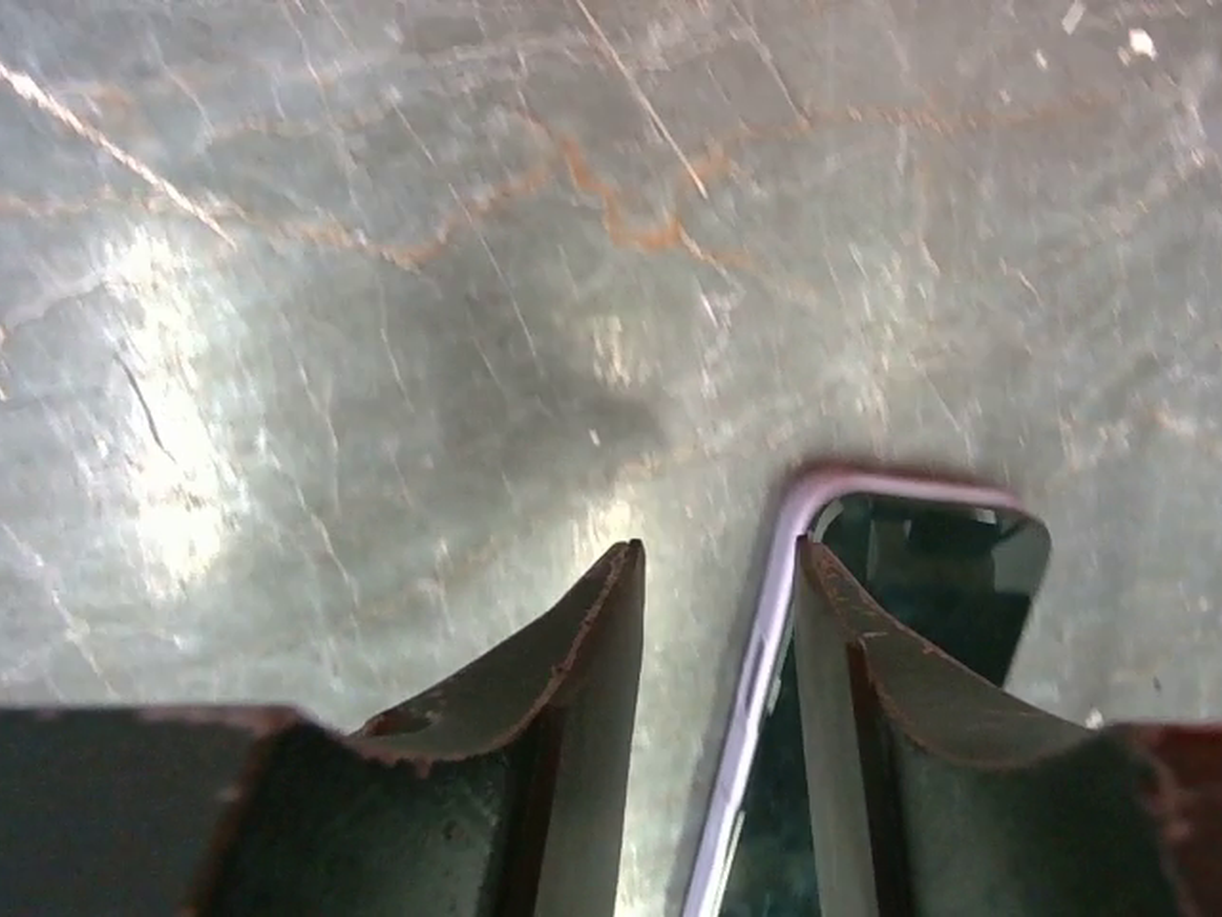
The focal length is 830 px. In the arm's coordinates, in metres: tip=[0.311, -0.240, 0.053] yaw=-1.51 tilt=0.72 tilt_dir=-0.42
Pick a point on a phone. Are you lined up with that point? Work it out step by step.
Phone: at (944, 545)
Going straight down, the gripper lands at: (647, 496)
Gap right in the picture ≈ 0.076 m
Gap up in the picture ≈ -0.020 m
Picture right, in the arm's axes = (cos(yaw), sin(yaw)) = (cos(-1.51), sin(-1.51)) = (0.061, -0.998)
Picture up, in the arm's axes = (-sin(yaw), cos(yaw)) = (0.998, 0.061)
Move = gap right × picture right + gap up × picture up = 0.076 × (0.061, -0.998) + (-0.020) × (0.998, 0.061) = (-0.015, -0.077) m
Target = tip + move = (0.311, -0.240) + (-0.015, -0.077) = (0.296, -0.317) m
Distance to move = √((-0.015)² + (-0.077)²) = 0.078 m
Lined up (within 0.02 m)? 0.078 ≥ 0.02, so no
